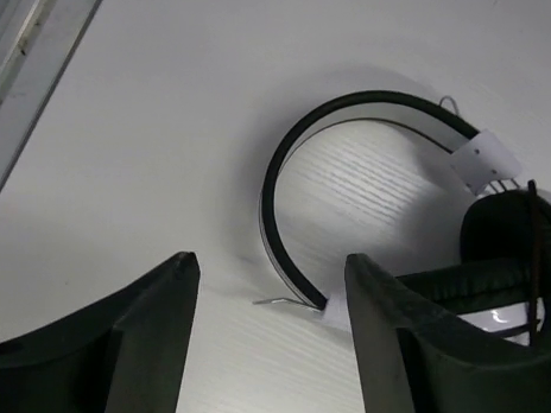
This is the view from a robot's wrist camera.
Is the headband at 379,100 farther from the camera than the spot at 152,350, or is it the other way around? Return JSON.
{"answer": "headband at 379,100"}

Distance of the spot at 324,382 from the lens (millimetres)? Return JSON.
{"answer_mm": 308}

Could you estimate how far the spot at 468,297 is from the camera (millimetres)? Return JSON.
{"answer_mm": 230}

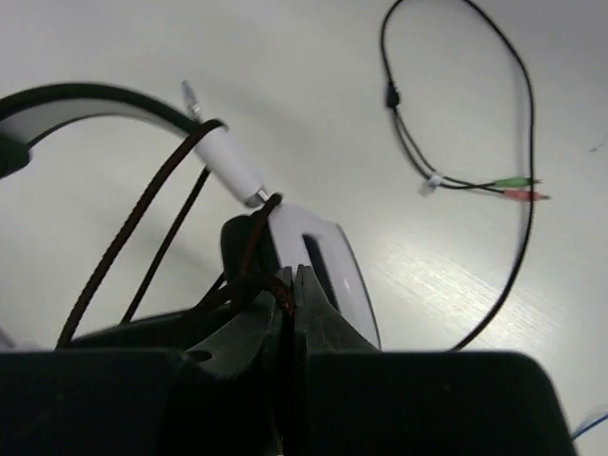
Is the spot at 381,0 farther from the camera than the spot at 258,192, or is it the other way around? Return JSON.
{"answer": "spot at 381,0"}

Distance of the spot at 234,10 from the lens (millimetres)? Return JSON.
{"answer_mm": 455}

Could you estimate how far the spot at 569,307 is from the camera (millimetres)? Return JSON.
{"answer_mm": 374}

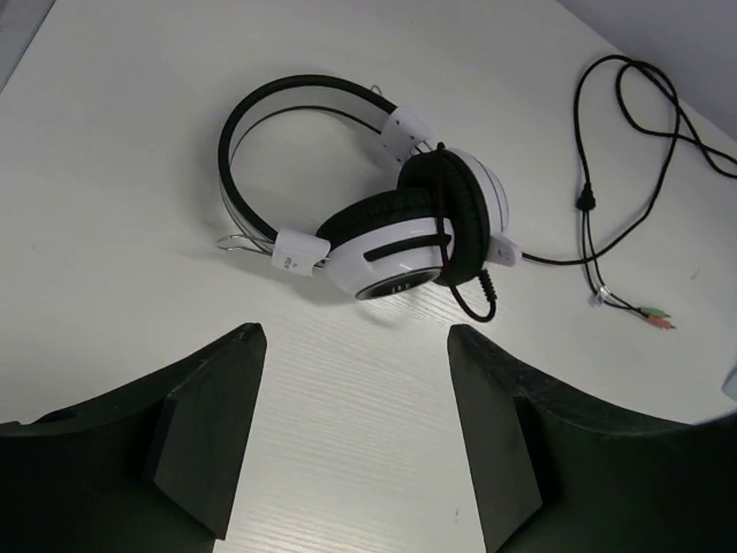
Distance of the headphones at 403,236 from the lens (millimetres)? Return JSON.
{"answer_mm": 281}

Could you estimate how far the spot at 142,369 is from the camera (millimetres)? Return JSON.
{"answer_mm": 306}

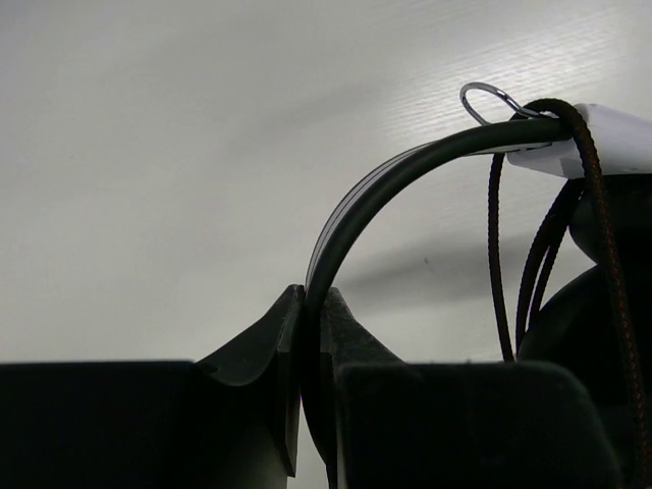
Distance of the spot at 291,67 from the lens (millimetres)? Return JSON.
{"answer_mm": 309}

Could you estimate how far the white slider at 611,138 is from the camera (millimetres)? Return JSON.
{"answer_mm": 126}

